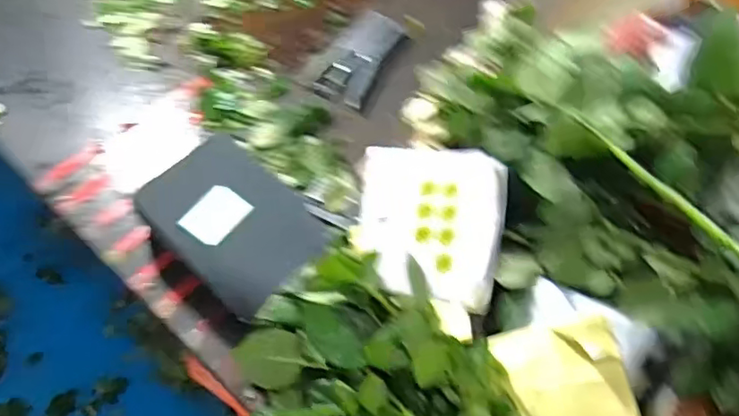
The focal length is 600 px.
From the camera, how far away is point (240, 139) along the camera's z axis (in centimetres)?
82.1

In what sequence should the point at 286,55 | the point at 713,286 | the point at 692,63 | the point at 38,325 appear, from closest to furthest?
the point at 713,286 → the point at 692,63 → the point at 286,55 → the point at 38,325

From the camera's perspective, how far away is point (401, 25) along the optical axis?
0.946 meters

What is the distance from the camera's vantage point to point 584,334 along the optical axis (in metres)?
0.642

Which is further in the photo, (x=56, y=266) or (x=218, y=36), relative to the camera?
(x=56, y=266)

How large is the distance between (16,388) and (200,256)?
1.082m

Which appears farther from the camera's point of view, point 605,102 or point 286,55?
point 286,55

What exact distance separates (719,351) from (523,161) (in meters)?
0.268

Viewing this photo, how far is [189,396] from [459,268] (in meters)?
0.966

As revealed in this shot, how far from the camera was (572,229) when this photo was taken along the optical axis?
2.164 ft

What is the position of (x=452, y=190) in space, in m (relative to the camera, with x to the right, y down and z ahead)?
(0.099, -0.021, 0.713)

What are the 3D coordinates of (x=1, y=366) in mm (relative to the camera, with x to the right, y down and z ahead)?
(-912, 393, 1457)

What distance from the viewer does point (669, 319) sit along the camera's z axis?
2.115 feet

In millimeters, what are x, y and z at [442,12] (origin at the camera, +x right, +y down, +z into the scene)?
(118, -316, 969)

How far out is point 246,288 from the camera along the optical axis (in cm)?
66.0

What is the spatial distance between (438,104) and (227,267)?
0.338 metres

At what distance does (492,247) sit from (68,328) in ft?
4.073

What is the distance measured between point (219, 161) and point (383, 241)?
0.729ft

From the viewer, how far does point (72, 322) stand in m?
1.506

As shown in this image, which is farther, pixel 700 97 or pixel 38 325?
pixel 38 325

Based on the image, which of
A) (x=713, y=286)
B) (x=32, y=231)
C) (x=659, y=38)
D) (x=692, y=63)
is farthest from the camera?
(x=32, y=231)

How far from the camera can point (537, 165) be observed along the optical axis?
66.8 centimetres

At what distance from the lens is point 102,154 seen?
84.2 centimetres
